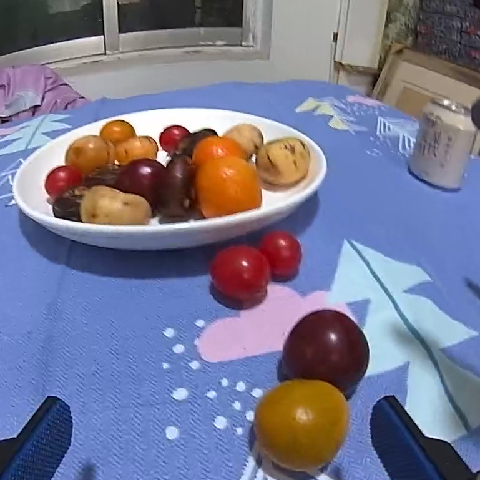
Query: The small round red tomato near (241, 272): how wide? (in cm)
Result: 3.2cm
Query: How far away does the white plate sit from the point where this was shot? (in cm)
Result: 28.2cm
